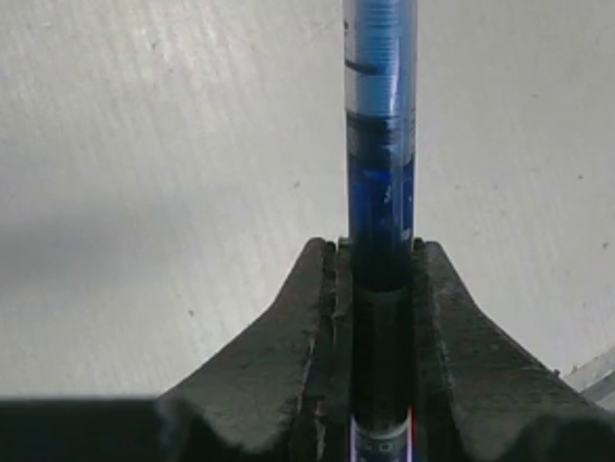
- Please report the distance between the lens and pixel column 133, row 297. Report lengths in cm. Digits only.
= 23.1
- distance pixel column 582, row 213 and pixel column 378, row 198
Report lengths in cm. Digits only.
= 19.9
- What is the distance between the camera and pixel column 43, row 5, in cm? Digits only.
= 21.0
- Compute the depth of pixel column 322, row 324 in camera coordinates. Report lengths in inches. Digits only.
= 4.1
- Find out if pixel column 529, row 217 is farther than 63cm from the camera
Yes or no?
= no
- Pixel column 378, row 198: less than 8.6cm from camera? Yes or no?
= no
